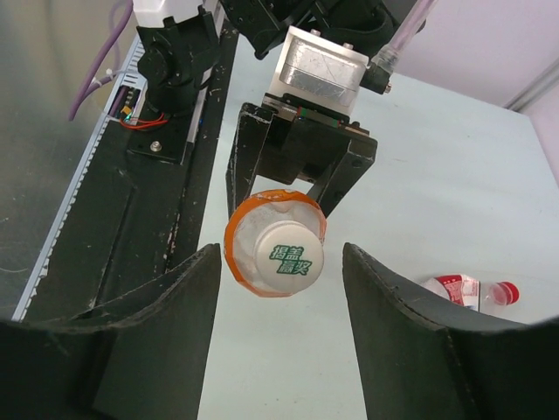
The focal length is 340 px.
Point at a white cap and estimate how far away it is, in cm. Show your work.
Location: (288, 249)
Edge pixels: (275, 223), (303, 289)
Apparent size = √((303 − 275)² + (289 − 223)²) = 72 px
Real size ≈ 3.4 cm
Distance from the camera = focal length × real size ÷ apparent size = 340 × 3.4 ÷ 72 = 16.1 cm
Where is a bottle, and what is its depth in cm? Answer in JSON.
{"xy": [276, 229], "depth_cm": 15.3}
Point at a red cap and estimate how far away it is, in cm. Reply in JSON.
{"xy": [511, 290], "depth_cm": 48.7}
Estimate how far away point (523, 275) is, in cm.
56.3
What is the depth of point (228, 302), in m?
0.405
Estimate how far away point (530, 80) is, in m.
0.806
